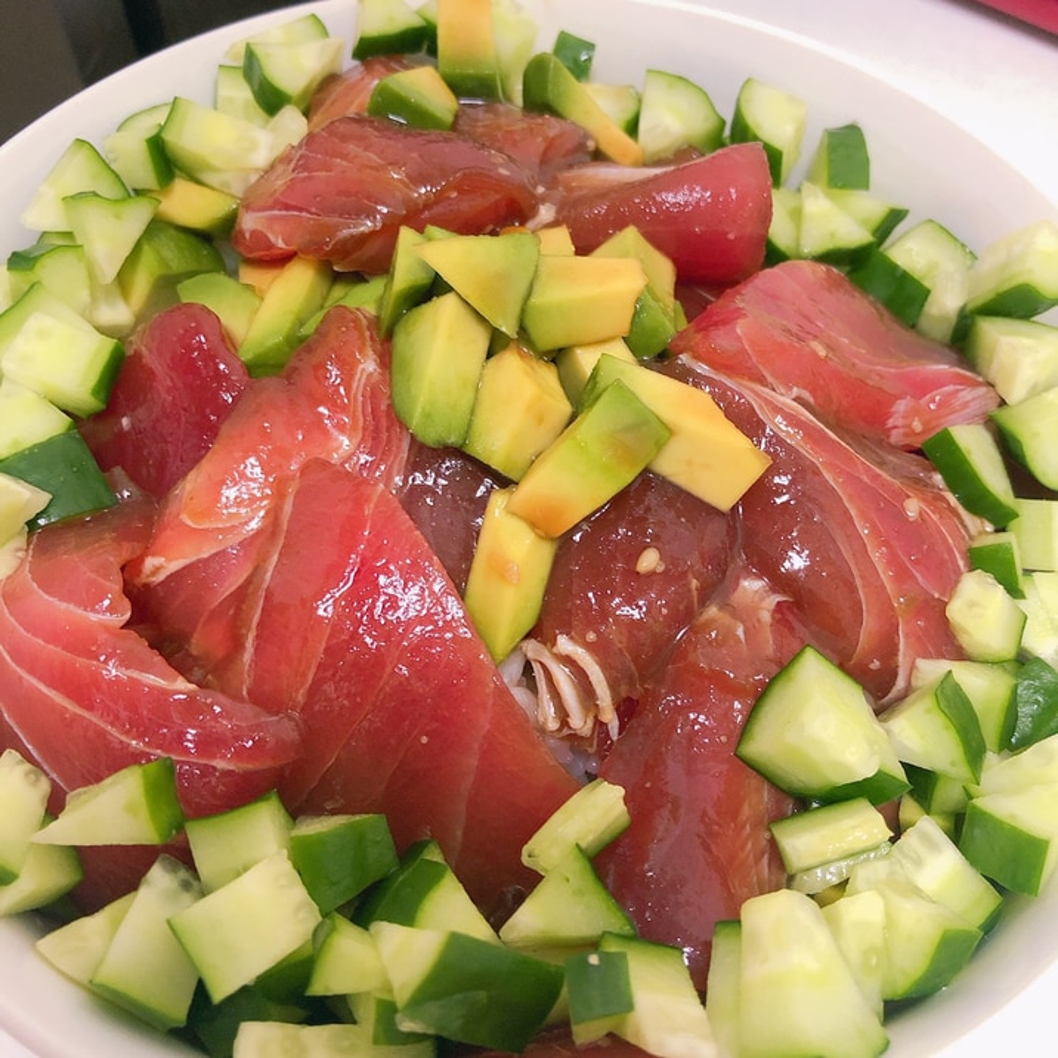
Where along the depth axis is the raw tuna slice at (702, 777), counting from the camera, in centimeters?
Roughly 23 centimeters from the viewpoint.
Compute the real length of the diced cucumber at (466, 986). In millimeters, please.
My estimate is 24 millimeters.
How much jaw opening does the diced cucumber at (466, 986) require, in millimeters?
Around 14 millimeters across.
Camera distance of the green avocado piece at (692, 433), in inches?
I'd say 10 inches.
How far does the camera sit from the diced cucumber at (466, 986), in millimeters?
Maybe 207 millimeters.
